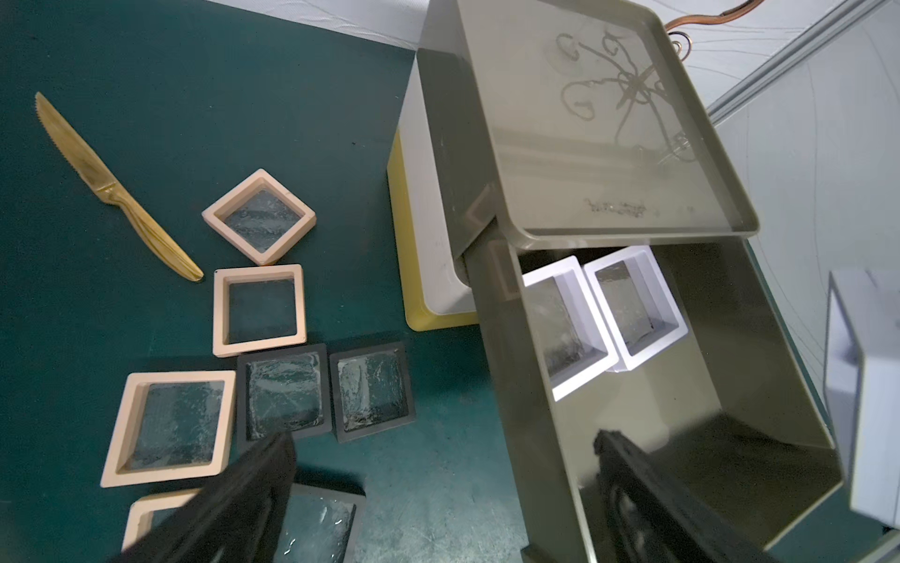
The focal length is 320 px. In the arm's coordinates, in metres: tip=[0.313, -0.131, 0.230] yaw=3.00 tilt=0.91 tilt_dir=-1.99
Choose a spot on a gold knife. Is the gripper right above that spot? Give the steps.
Gold knife: at (167, 253)
Spot straight below the gripper: (369, 428)
Offset right in the image ≈ -0.184 m
Offset up in the image ≈ 0.132 m
Image right, in the arm's axes = (cos(yaw), sin(yaw)) = (cos(3.00), sin(3.00)) = (-0.990, 0.141)
Image up, in the arm's axes = (-sin(yaw), cos(yaw)) = (-0.141, -0.990)
Move = offset right × image right + offset up × image up = -0.184 × (-0.990, 0.141) + 0.132 × (-0.141, -0.990) = (0.164, -0.157) m
Goal = tip + move = (0.313, -0.131) + (0.164, -0.157) = (0.477, -0.288) m
Distance to move = √(0.164² + (-0.157)²) = 0.227 m
Lined up (within 0.02 m)? 0.227 ≥ 0.02, so no
